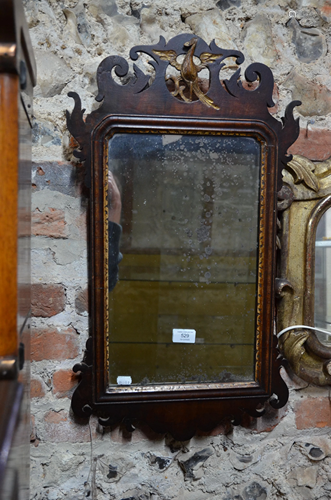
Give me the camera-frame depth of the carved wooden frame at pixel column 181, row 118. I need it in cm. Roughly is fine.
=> about 122 centimeters
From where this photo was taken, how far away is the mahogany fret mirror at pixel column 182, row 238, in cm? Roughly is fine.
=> about 124 centimeters
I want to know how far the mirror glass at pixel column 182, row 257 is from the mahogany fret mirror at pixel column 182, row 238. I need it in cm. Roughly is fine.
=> about 4 centimeters
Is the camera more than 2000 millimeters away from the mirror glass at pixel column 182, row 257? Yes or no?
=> no
